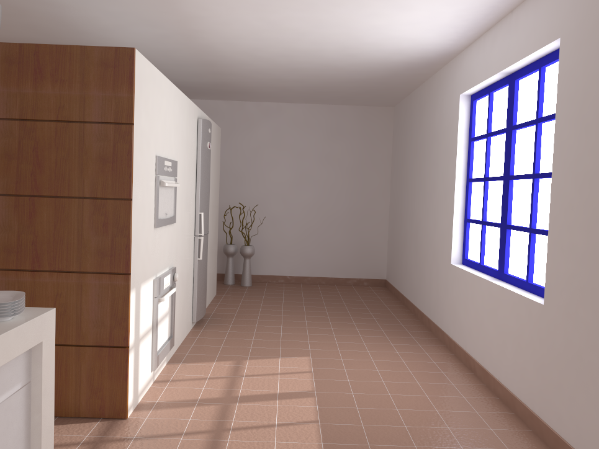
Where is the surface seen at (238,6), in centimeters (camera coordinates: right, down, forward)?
(-41, -146, 367)

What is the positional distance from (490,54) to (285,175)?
4.04 meters

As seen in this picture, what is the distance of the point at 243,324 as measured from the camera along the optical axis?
17.1 feet

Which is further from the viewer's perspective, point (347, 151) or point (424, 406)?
point (347, 151)

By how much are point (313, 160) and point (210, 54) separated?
2.88 m

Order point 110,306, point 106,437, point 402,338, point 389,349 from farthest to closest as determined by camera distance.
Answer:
point 402,338 → point 389,349 → point 110,306 → point 106,437

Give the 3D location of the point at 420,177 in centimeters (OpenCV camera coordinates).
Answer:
(130, -51, 593)

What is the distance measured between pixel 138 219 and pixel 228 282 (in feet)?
14.3

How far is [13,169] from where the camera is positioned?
2903mm

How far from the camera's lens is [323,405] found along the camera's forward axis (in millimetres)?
3300

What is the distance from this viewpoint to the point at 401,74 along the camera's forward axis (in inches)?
218

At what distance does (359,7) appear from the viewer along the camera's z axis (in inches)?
142

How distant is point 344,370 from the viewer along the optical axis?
13.1 feet

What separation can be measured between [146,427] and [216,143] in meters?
3.83

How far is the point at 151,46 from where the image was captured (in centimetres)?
478

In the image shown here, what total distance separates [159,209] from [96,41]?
2.04 metres

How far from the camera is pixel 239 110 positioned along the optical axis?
7.57 m

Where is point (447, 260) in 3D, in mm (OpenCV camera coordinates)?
(1294, 317, 4815)

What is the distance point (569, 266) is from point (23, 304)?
2.46 metres

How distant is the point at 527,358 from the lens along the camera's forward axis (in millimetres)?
3175

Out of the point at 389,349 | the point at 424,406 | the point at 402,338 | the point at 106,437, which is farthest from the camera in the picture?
the point at 402,338

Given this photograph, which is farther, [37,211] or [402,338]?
[402,338]

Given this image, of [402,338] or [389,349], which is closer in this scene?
[389,349]
